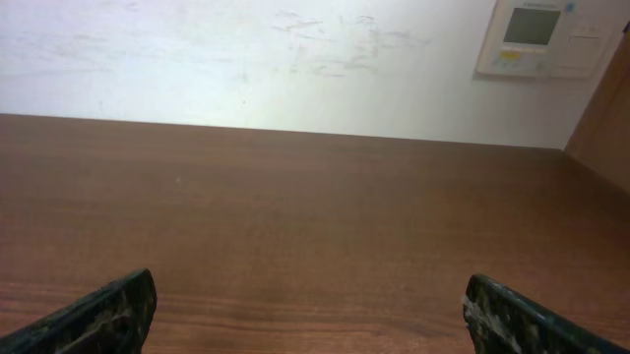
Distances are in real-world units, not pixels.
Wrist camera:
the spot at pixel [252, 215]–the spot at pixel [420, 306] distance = 21 cm
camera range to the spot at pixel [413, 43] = 55 cm
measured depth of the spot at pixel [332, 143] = 60 cm
